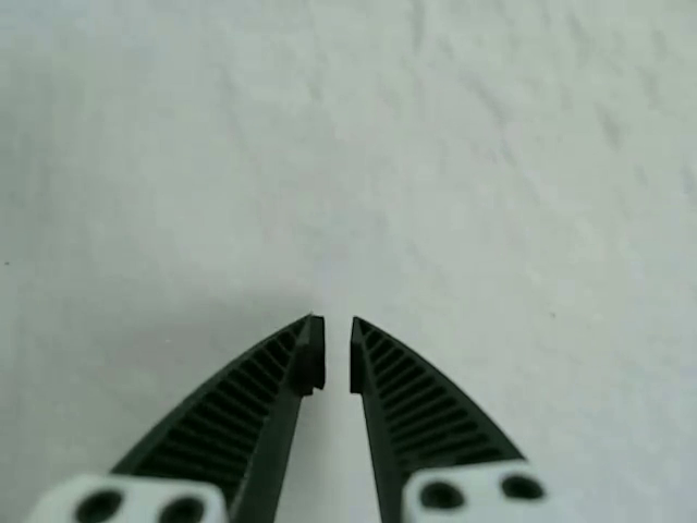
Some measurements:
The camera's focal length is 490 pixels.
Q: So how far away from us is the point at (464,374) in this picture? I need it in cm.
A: 13.9
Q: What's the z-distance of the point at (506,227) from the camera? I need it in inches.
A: 5.7
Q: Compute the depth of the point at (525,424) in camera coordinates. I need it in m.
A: 0.136
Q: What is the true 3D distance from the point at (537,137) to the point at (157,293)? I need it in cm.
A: 12.1
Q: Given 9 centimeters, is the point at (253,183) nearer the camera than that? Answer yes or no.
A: no
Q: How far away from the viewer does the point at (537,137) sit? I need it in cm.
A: 14.7
